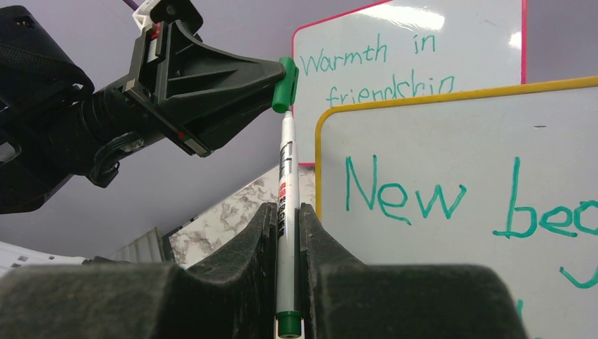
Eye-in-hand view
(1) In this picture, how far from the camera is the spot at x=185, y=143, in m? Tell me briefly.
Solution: Measured from the camera, the spot at x=185, y=143 is 0.227 m away.
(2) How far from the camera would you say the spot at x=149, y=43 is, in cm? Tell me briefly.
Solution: The distance between the lens and the spot at x=149, y=43 is 23.1 cm.
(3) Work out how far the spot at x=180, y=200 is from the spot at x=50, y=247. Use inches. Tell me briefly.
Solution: The real-world distance between the spot at x=180, y=200 and the spot at x=50, y=247 is approximately 10.3 in.
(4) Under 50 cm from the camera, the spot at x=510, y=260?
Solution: yes
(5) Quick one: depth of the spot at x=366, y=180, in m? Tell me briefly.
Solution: The spot at x=366, y=180 appears at a camera distance of 0.268 m.
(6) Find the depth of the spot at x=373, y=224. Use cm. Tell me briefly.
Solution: Looking through the camera, the spot at x=373, y=224 is about 26.6 cm away.
